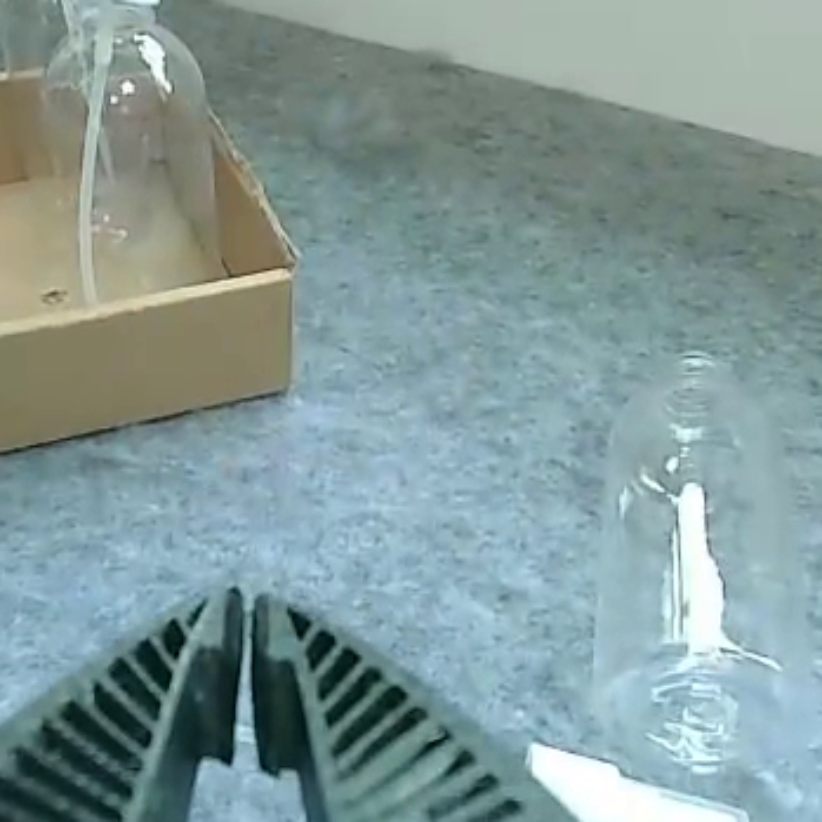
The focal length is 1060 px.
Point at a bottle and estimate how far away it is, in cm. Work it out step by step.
Location: (703, 634)
Edges: (601, 567), (792, 567)
Apparent size = 792 - 601 = 191 px
True size: about 4.6 cm
Depth = focal length * true size / apparent size = 1060 * 4.6 / 191 = 25.5 cm
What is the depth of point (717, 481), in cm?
27.7
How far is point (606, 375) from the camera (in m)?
0.311
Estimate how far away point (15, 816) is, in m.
0.088
